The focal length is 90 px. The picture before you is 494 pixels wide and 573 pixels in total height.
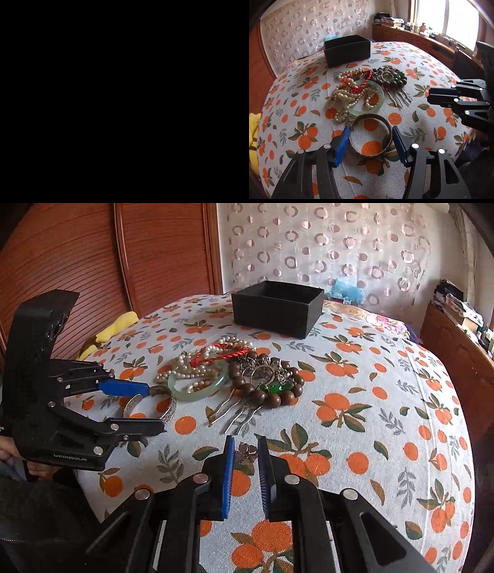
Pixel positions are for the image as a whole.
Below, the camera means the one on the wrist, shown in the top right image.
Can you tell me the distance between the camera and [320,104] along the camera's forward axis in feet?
0.509

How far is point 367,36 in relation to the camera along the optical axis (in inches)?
72.63

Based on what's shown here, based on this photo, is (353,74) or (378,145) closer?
(378,145)

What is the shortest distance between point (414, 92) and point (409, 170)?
0.143 meters

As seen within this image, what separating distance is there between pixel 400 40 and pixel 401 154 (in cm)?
176.9

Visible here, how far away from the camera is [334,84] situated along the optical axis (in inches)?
7.43

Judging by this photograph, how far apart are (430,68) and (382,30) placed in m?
1.935

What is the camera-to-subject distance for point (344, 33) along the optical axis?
5.126ft

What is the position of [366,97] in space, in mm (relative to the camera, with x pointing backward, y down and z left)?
(-166, -12, 9)

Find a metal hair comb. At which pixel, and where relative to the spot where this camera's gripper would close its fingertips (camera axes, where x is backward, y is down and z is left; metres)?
(402, 97), offset (-0.036, -0.047, -0.058)

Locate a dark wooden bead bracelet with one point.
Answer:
(393,82)

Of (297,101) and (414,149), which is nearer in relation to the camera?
(414,149)

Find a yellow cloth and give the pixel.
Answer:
(253, 134)

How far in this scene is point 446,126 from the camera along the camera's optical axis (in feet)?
0.421

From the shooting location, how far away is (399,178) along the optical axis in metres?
0.086

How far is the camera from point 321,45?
1.506 metres

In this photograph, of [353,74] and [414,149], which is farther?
[353,74]

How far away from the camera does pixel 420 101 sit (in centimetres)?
16.2

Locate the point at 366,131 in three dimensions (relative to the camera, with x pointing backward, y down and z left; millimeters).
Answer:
(-127, 39, 7)

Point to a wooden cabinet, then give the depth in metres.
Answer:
[417, 40], 1.040 metres

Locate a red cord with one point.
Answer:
(359, 82)

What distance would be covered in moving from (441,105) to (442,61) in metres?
1.266

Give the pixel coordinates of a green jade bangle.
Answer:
(370, 99)
